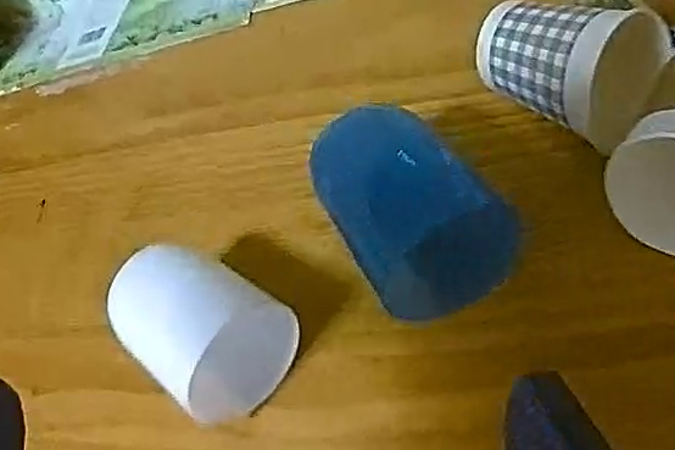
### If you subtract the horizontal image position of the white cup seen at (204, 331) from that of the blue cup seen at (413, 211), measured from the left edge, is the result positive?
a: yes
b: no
a

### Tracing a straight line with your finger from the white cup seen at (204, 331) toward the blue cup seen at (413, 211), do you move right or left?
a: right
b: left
a

